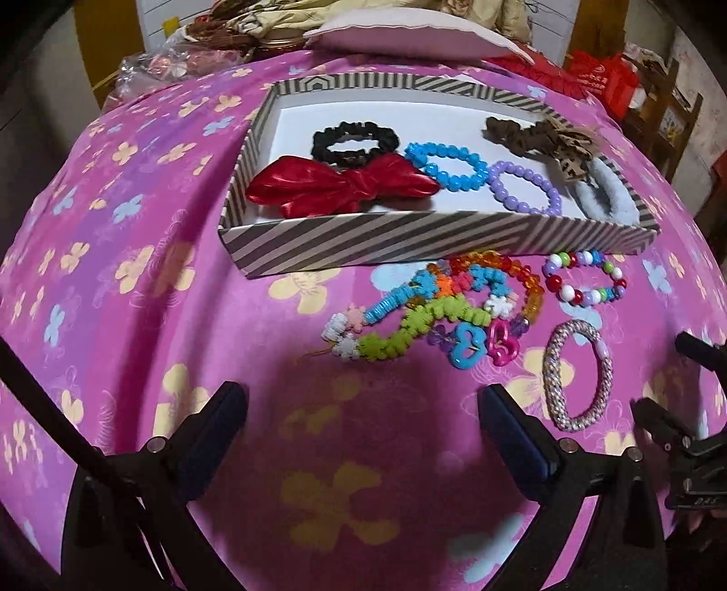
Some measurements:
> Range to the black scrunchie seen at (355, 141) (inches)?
7.9 in.
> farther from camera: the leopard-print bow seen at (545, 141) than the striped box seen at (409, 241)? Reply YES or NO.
YES.
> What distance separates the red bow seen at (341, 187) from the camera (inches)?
5.5 in.
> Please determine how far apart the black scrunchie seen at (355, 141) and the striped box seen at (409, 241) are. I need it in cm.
12.8 cm.
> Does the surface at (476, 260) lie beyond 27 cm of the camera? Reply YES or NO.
NO.
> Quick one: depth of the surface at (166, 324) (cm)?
12.7 cm.
